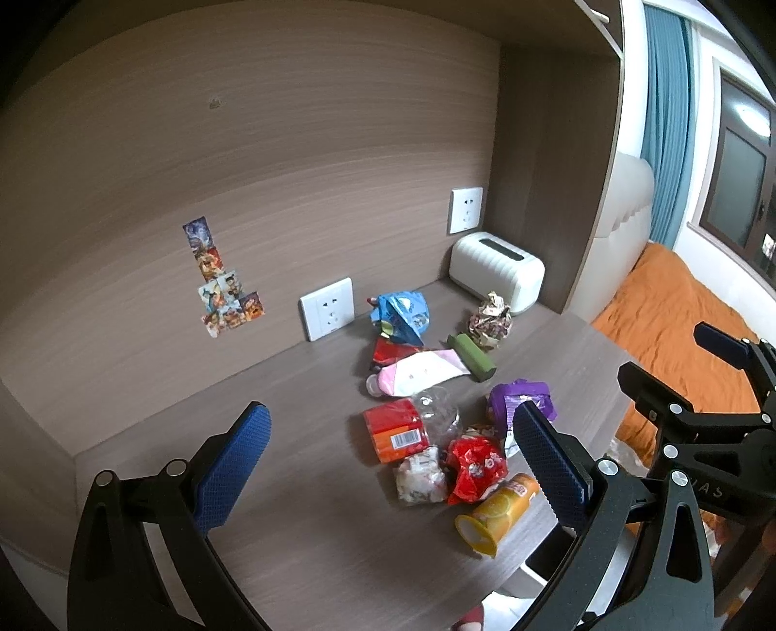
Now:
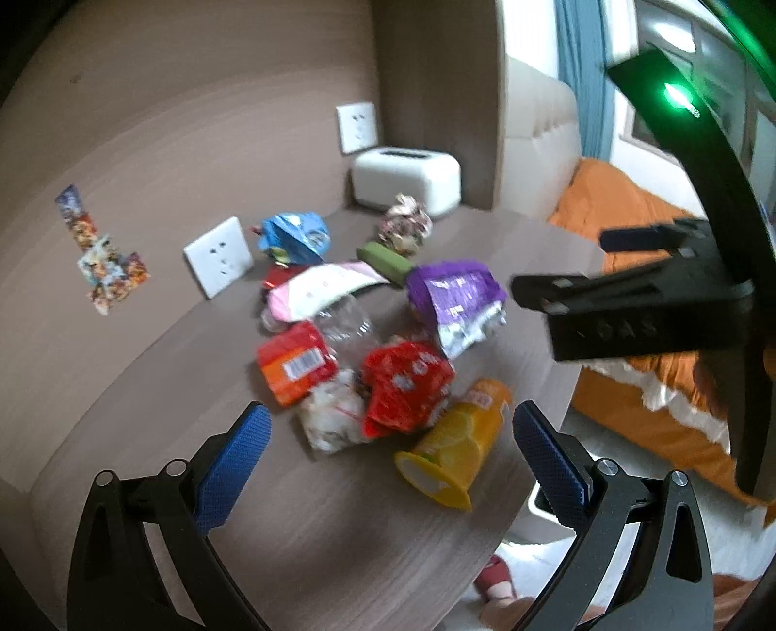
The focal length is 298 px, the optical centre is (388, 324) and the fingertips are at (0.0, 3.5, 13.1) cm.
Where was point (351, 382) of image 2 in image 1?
[436, 458]
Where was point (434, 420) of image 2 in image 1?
[486, 496]
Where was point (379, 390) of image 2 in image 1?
[462, 474]
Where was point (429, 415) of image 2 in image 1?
[484, 492]
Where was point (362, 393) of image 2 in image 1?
[444, 469]
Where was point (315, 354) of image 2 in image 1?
[415, 433]
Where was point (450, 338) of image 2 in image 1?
[511, 442]
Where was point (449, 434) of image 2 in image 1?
[496, 509]
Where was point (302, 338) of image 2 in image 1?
[406, 417]
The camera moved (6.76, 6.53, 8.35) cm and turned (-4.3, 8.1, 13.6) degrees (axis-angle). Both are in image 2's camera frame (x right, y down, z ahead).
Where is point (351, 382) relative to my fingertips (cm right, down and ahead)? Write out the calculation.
Match in image 1: (436, 458)
Lens distortion: too large to triangulate
Depth: about 22.0 cm
Right of the camera = (x - centre x) * depth / focal length = (351 - 388) * 22.0 / 298 = -2.7 cm
Down from the camera = (y - centre y) * depth / focal length = (382 - 324) * 22.0 / 298 = 4.3 cm
From the fingertips = (right, down, depth) - fingertips = (-2.7, 4.3, 22.0) - (0.0, 3.5, 13.1) = (-2.7, 0.8, 8.9) cm
Between the fingers? no
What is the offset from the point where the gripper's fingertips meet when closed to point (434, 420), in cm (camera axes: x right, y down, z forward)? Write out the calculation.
Match in image 1: (486, 496)
Lens distortion: too large to triangulate
Depth: about 20.4 cm
Right of the camera: about 3.3 cm
Down from the camera: about 6.9 cm
From the fingertips = (right, down, depth) - fingertips = (3.3, 6.9, 20.4) - (0.0, 3.5, 13.1) = (3.3, 3.4, 7.3) cm
Between the fingers? no
